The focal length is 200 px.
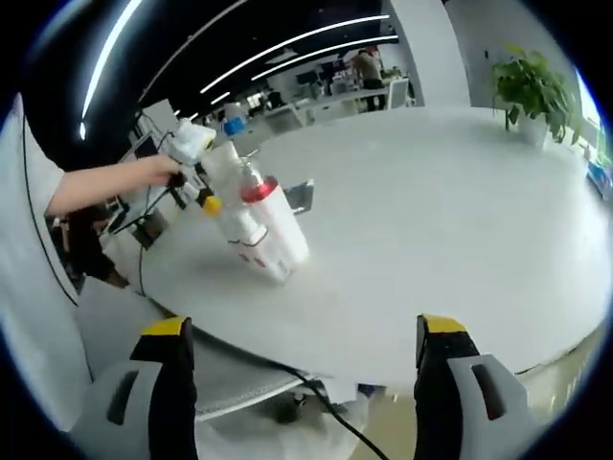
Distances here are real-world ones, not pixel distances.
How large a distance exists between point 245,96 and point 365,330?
6052 mm

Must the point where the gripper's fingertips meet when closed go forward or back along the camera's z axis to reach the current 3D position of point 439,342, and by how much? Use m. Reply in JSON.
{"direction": "back", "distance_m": 0.063}

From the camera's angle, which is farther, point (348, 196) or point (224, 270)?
point (348, 196)

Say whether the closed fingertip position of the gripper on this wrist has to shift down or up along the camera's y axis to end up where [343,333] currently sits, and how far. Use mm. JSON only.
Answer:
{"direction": "down", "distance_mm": 53}

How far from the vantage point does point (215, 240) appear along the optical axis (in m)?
0.437

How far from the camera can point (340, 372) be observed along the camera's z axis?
157 millimetres

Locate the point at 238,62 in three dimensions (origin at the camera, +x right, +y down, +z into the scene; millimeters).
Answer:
(-1664, -4239, 3614)

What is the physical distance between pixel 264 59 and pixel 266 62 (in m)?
0.109

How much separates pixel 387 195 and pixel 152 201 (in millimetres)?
763

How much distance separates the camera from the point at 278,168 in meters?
0.661

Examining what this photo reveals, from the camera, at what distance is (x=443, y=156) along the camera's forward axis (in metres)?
0.373

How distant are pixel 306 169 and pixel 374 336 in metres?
0.488

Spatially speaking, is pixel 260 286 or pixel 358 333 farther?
pixel 260 286

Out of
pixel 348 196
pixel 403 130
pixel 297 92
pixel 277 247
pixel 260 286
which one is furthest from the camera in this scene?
pixel 297 92

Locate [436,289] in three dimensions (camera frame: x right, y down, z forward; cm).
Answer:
(14.6, 6.6, 18.2)

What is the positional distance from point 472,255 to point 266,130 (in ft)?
8.930

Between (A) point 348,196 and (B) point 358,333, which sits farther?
(A) point 348,196

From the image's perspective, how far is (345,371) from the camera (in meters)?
0.156

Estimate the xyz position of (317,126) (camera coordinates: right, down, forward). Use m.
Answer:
(0.079, -0.598, 1.053)

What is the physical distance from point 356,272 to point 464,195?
236mm

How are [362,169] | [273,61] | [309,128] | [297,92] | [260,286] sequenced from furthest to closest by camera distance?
[297,92], [273,61], [309,128], [362,169], [260,286]

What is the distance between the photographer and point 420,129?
1.786 feet

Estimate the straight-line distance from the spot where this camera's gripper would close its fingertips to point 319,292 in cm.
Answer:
11.5

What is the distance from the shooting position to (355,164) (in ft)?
1.574

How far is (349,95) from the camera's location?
91.29 inches

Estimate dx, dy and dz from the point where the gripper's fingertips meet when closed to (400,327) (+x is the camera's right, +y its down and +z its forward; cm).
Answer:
(8.6, 4.2, 4.2)

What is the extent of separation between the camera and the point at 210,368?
0.653 feet
